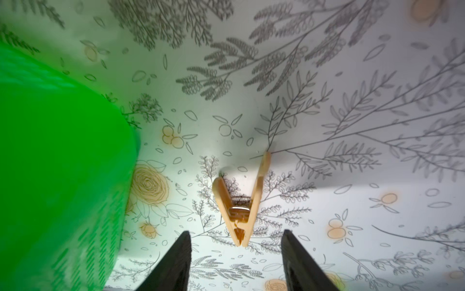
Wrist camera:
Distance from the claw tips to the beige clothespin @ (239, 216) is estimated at three centimetres.
